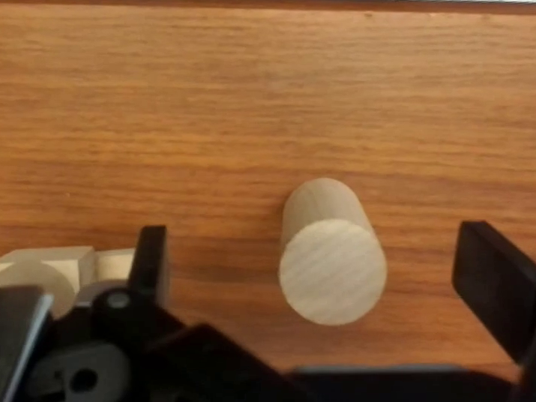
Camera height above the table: 22.6 centimetres
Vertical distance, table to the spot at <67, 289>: 4.7 centimetres
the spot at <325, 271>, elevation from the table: 6.1 centimetres
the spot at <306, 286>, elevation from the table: 6.1 centimetres
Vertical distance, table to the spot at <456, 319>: 0.0 centimetres
